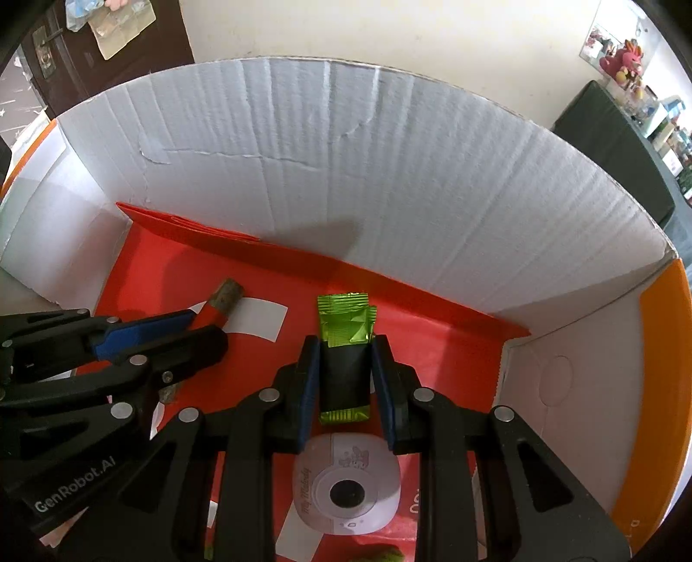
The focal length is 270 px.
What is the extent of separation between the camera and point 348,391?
112mm

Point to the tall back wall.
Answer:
[389,173]

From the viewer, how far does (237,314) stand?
14.5 cm

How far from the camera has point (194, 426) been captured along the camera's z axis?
0.197ft

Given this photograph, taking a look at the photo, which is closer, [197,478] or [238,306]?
[197,478]

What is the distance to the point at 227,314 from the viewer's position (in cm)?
13.8

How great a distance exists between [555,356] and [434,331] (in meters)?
0.08

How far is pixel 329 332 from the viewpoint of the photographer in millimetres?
120

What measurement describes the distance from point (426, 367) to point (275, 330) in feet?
0.28

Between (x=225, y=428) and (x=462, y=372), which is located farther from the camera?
(x=462, y=372)

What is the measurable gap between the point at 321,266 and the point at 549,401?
14.2 cm

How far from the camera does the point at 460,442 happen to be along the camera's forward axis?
5.6cm

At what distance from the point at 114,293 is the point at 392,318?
192 mm

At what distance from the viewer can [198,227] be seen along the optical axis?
5.16 inches

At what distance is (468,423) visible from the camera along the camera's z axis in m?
0.07

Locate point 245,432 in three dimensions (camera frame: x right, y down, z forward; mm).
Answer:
(-27, 42, 60)

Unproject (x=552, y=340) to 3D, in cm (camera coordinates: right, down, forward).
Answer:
(12.2, 3.7, 11.8)

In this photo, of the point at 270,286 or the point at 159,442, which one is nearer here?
the point at 159,442
